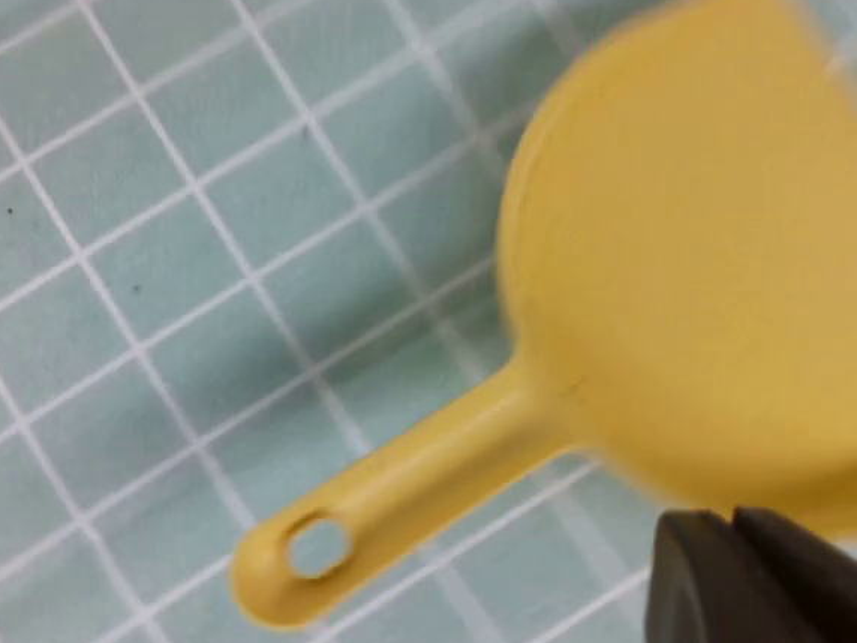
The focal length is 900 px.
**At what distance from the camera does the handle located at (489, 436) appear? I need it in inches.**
10.4 in

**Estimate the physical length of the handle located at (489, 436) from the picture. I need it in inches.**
4.1 in

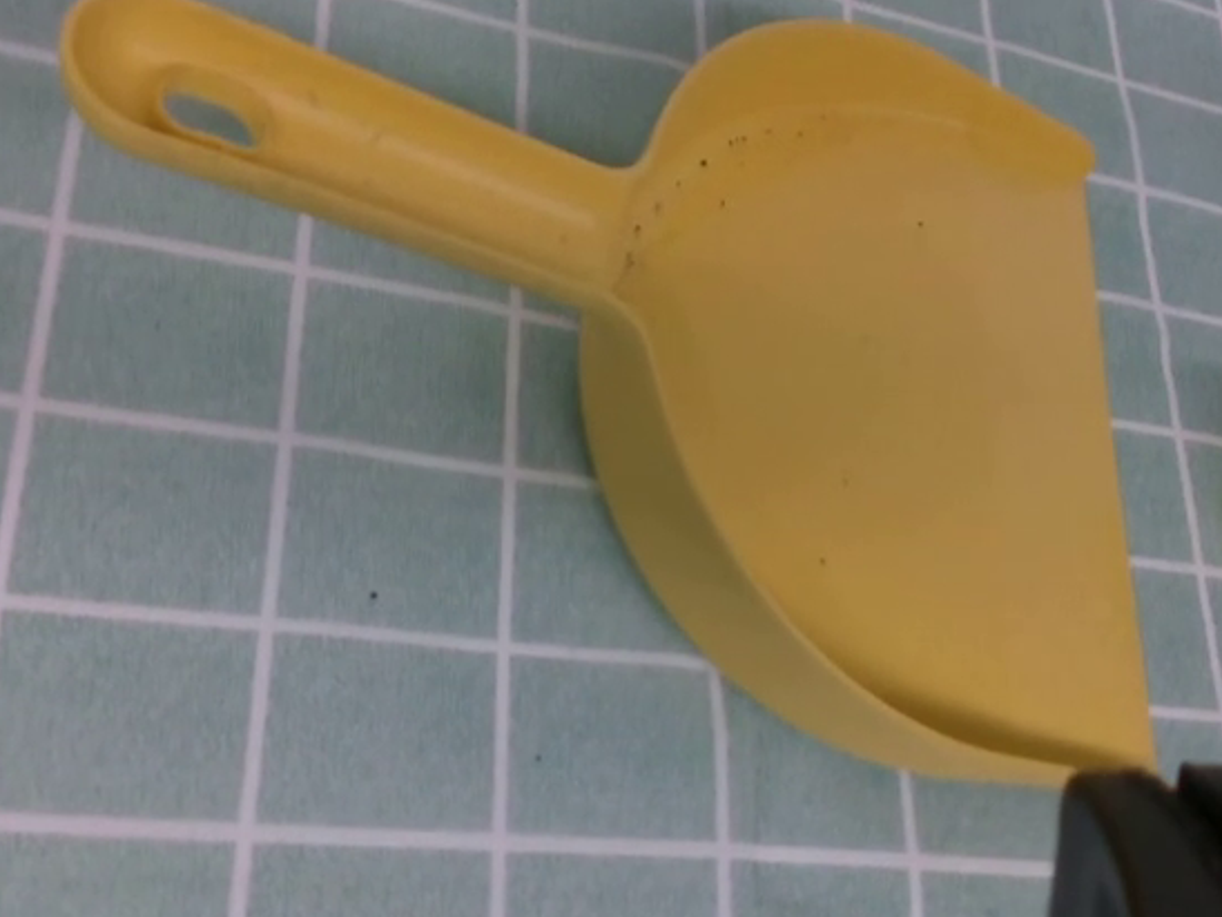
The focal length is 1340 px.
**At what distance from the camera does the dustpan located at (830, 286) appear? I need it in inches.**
14.6 in

